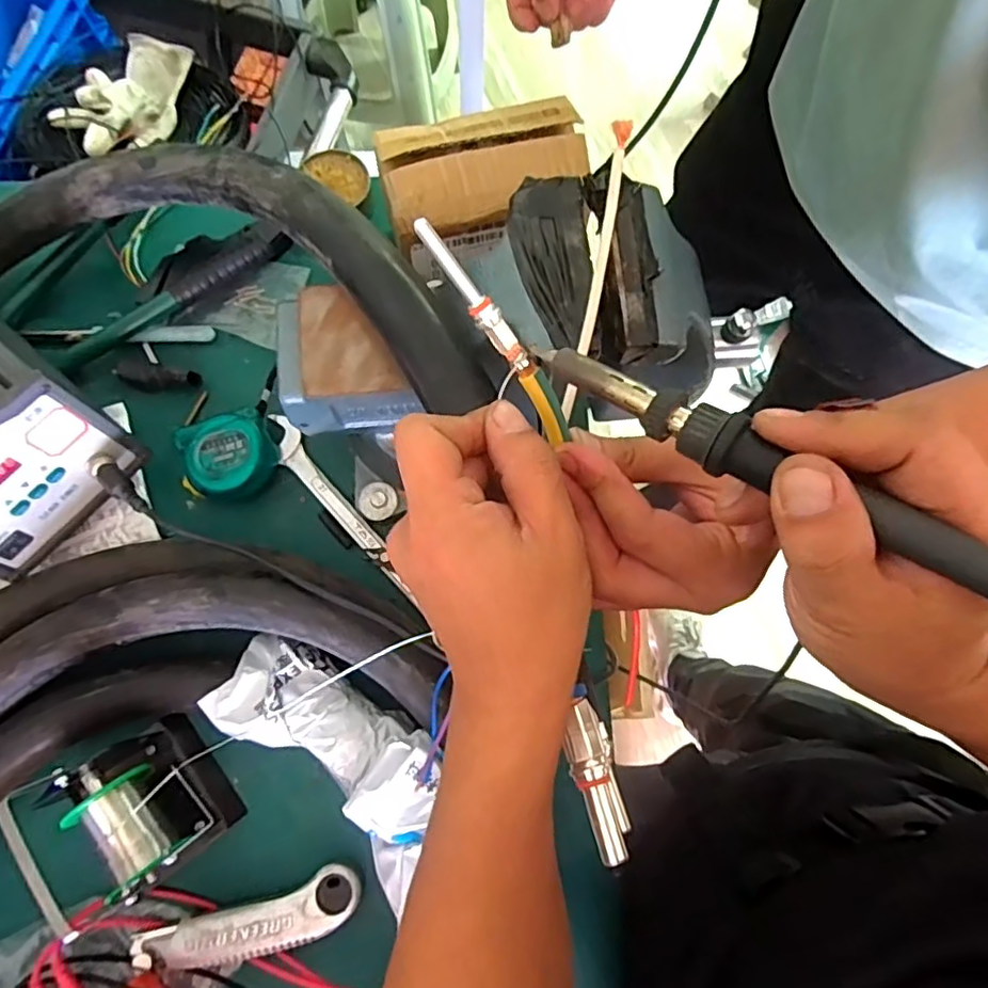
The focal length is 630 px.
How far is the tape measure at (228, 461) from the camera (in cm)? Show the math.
Edge pixels: (178, 453), (280, 453)
Physical size across the line of sight: about 7.8 cm
Size in the image = 280 - 178 = 102 px
Distance = focal length * physical size / size in the image = 630 * 7.8 / 102 = 48.2 cm
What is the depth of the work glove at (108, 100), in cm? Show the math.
Edge pixels: (185, 46), (87, 155)
Physical size across the line of sight: about 15.5 cm
Size in the image = sqrt((185 - 87)^2 + (155 - 46)^2) = 147 px
Distance = focal length * physical size / size in the image = 630 * 15.5 / 147 = 66.4 cm
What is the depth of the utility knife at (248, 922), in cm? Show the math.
Edge pixels: (132, 965), (361, 881)
Physical size across the line of sight: about 15.9 cm
Size in the image = sqrt((361 - 132)^2 + (965 - 881)^2) = 244 px
Distance = focal length * physical size / size in the image = 630 * 15.9 / 244 = 41.1 cm
